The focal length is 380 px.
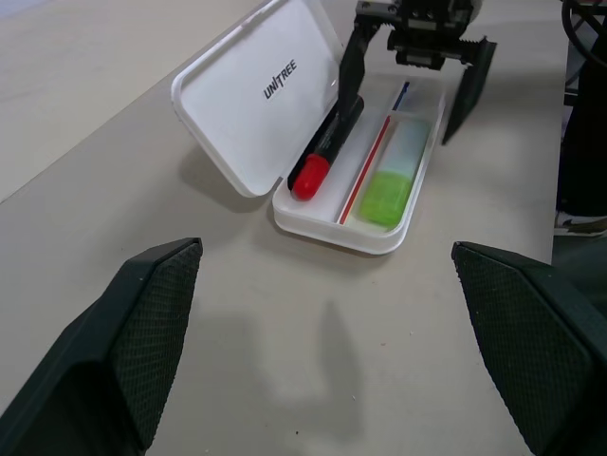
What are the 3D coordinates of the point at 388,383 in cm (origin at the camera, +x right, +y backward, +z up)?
(4.1, -17.9, -7.4)

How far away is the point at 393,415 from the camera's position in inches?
6.66

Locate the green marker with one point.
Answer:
[396,174]

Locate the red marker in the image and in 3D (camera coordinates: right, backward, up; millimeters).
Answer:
(322, 159), at (14, -263, 49)

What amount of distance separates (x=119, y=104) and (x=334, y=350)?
0.356 m

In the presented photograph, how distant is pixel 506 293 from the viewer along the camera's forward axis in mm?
78

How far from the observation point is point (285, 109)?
26.2cm

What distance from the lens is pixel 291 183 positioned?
257 mm

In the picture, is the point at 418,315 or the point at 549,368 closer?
the point at 549,368

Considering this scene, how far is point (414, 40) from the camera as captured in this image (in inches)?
11.09

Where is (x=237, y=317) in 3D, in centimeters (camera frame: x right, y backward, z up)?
(-3.7, -21.2, -5.0)

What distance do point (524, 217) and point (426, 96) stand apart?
0.461 ft

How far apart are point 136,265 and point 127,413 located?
0.028 metres

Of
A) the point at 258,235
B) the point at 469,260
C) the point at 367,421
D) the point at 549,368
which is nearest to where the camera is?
the point at 549,368

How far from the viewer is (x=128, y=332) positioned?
0.062 m

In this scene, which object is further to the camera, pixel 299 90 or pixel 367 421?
pixel 299 90

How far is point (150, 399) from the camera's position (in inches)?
2.73

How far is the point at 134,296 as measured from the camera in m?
0.067

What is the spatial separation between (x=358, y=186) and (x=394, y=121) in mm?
80
